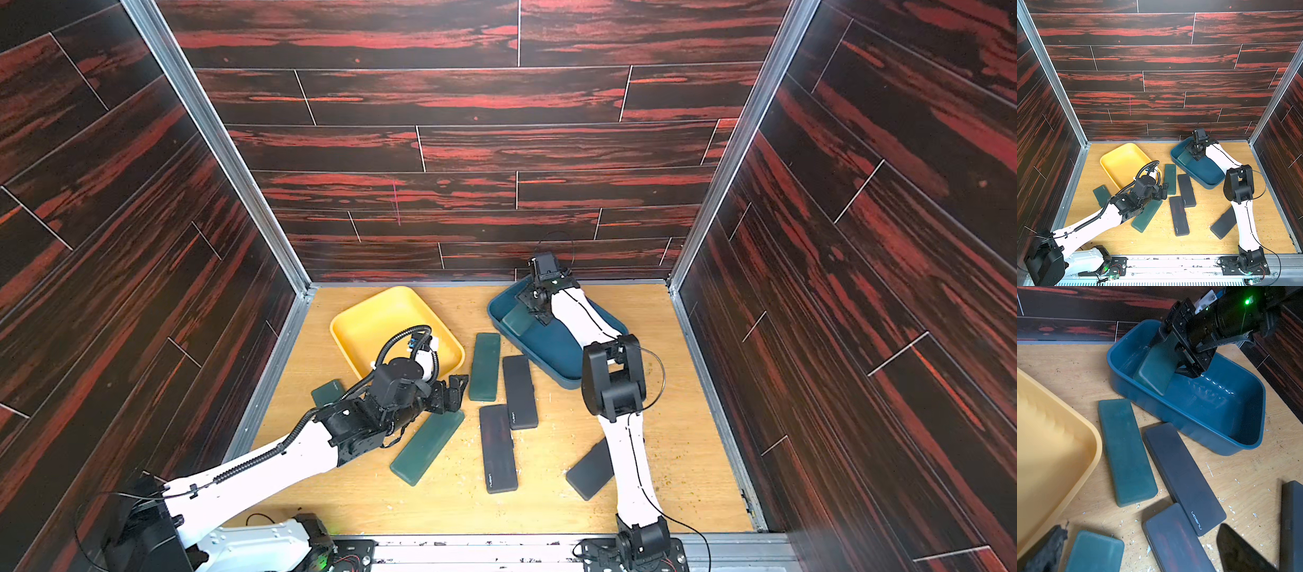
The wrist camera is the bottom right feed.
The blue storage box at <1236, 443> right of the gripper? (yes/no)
Yes.
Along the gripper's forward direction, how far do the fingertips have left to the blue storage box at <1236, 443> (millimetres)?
201
